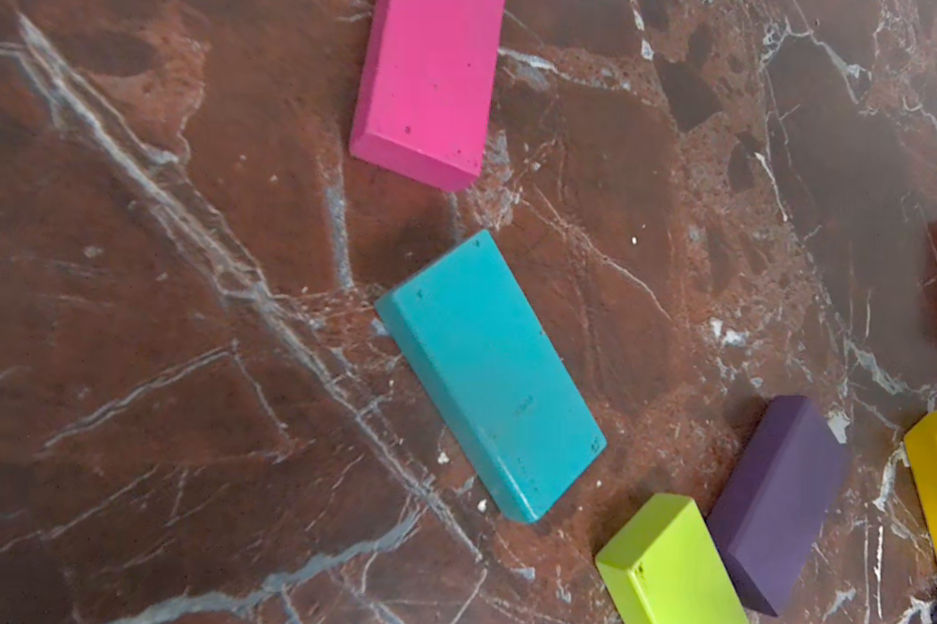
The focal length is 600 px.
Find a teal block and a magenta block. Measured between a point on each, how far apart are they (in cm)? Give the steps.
Teal block: at (461, 321), depth ≈ 13.6 cm
Magenta block: at (419, 124), depth ≈ 13.6 cm
Gap across the image ≈ 4.3 cm
Depth gap = 13.6 − 13.6 = 0.0 cm
Straight-line distance = √(gap across the image² + depth gap²) = √(4.3² + 0.0²) = 4.3 cm
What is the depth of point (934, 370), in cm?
27.3
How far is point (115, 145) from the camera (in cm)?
11.8
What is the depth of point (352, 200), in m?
0.14
